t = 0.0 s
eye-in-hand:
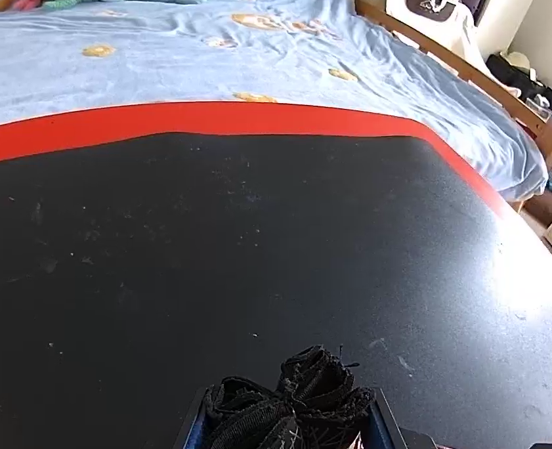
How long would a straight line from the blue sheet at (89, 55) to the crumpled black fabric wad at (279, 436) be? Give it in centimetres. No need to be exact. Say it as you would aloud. Eighty-one centimetres
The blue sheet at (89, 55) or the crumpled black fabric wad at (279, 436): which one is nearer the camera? The crumpled black fabric wad
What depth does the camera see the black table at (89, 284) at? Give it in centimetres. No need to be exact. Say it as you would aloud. Twenty-five centimetres
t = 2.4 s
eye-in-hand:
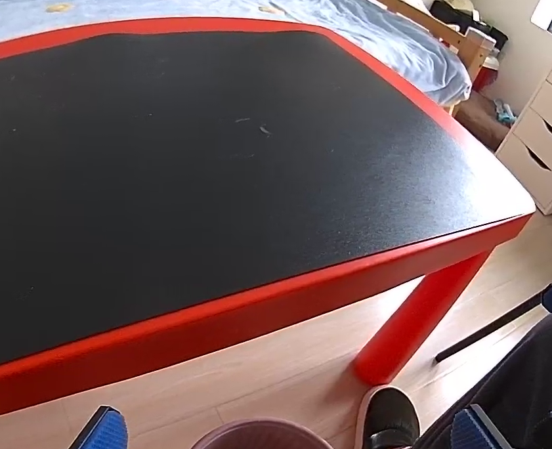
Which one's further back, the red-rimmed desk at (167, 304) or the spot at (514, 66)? The spot at (514, 66)
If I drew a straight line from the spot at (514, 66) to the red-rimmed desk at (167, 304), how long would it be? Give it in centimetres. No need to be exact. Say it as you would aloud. Two hundred forty-one centimetres
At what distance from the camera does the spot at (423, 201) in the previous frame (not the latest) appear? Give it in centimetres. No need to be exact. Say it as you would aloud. Forty-two centimetres
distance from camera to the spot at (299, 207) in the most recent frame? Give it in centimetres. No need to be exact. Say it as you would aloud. Thirty centimetres
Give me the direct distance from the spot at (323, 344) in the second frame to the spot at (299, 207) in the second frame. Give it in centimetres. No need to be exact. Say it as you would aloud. Fifty-three centimetres
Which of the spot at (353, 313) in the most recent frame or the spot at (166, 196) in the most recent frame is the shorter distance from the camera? The spot at (166, 196) in the most recent frame
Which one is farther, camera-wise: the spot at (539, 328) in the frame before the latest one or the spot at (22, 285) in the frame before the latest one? The spot at (539, 328) in the frame before the latest one
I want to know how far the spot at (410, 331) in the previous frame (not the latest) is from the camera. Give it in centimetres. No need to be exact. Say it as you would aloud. Twenty-eight centimetres
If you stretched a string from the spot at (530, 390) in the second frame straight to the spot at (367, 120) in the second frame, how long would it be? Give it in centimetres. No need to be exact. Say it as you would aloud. Thirty-two centimetres
